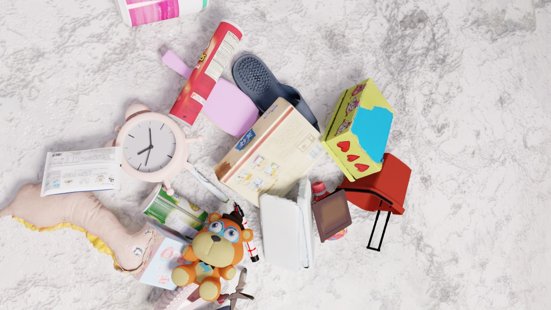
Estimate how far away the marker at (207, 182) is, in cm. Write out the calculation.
Opposite edges: (185, 163), (227, 202)
True size across the line of sight ≈ 12.2 cm
Size in the image = √((227 − 185)² + (202 − 163)²) = 57 px
Focal length ≈ 390 px
Depth = focal length × true size ÷ size in the image = 390 × 12.2 ÷ 57 = 83.5 cm
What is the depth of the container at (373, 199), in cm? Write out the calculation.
Opposite edges: (338, 186), (379, 251)
True size across the line of sight ≈ 18.0 cm
Size in the image = √((379 − 338)² + (251 − 186)²) = 77 px
Depth = focal length × true size ÷ size in the image = 390 × 18.0 ÷ 77 = 91.2 cm
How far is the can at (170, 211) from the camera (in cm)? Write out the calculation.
Opposite edges: (148, 195), (203, 228)
True size across the line of sight ≈ 12.9 cm
Size in the image = √((203 − 148)² + (228 − 195)²) = 64 px
Depth = focal length × true size ÷ size in the image = 390 × 12.9 ÷ 64 = 78.6 cm
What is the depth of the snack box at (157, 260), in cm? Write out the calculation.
Opposite edges: (168, 230), (153, 286)
True size across the line of sight ≈ 11.4 cm
Size in the image = √((168 − 153)² + (286 − 230)²) = 58 px
Depth = focal length × true size ÷ size in the image = 390 × 11.4 ÷ 58 = 76.7 cm
